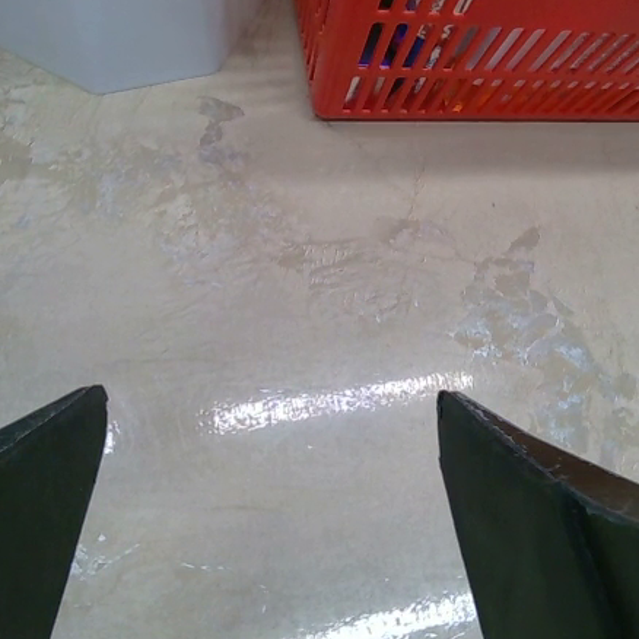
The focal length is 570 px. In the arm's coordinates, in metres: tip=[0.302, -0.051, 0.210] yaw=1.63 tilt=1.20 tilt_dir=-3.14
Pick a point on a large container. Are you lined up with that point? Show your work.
Large container: at (111, 21)
Spot straight below the gripper: (229, 465)
Error right in the picture: about -0.087 m
Error up in the picture: about 0.255 m
Picture right, in the arm's axes = (cos(yaw), sin(yaw)) = (cos(1.63), sin(1.63)) = (-0.059, 0.998)
Picture up, in the arm's axes = (-sin(yaw), cos(yaw)) = (-0.998, -0.059)
Move = error right * picture right + error up * picture up = -0.087 * (-0.059, 0.998) + 0.255 * (-0.998, -0.059) = (-0.249, -0.102) m
Target = tip + move = (0.302, -0.051) + (-0.249, -0.102) = (0.053, -0.153) m
Length of the move = sqrt((-0.249)^2 + (-0.102)^2) = 0.269 m
Lined up (within 0.02 m)? 0.269 >= 0.02, so no
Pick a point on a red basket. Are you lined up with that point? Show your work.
Red basket: at (416, 35)
Spot straight below the gripper: (229, 465)
Error right in the picture: about 0.091 m
Error up in the picture: about 0.234 m
Picture right, in the arm's axes = (cos(yaw), sin(yaw)) = (cos(1.63), sin(1.63)) = (-0.059, 0.998)
Picture up, in the arm's axes = (-sin(yaw), cos(yaw)) = (-0.998, -0.059)
Move = error right * picture right + error up * picture up = 0.091 * (-0.059, 0.998) + 0.234 * (-0.998, -0.059) = (-0.239, 0.077) m
Target = tip + move = (0.302, -0.051) + (-0.239, 0.077) = (0.063, 0.026) m
Length of the move = sqrt((-0.239)^2 + 0.077^2) = 0.251 m
Lined up (within 0.02 m)? 0.251 >= 0.02, so no
